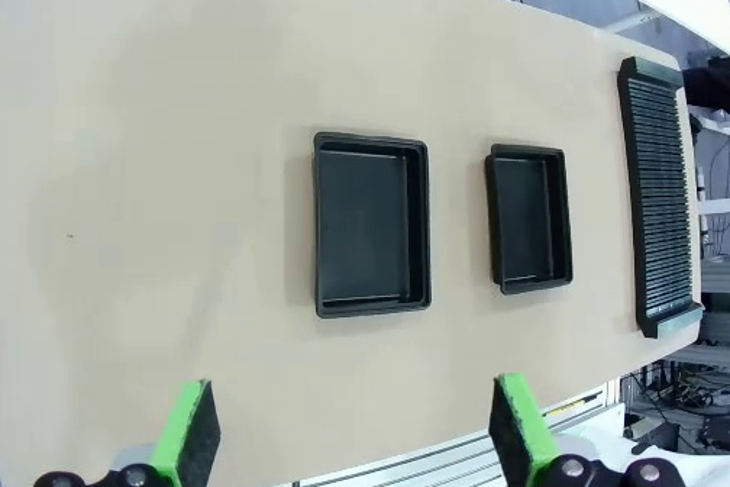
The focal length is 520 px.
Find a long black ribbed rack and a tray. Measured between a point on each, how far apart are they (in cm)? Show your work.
Long black ribbed rack: pixel (648, 84), depth ~ 81.2 cm
Tray: pixel (371, 179), depth ~ 58.6 cm
Gap in the image plane ~ 55.1 cm
Depth gap = 81.2 - 58.6 = 22.6 cm
Total distance = sqrt(gap in the image plane**2 + depth gap**2) = sqrt(55.1**2 + 22.6**2) = 59.6 cm
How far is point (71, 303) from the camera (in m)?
0.443
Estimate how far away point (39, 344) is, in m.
0.427
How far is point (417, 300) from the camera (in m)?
0.583
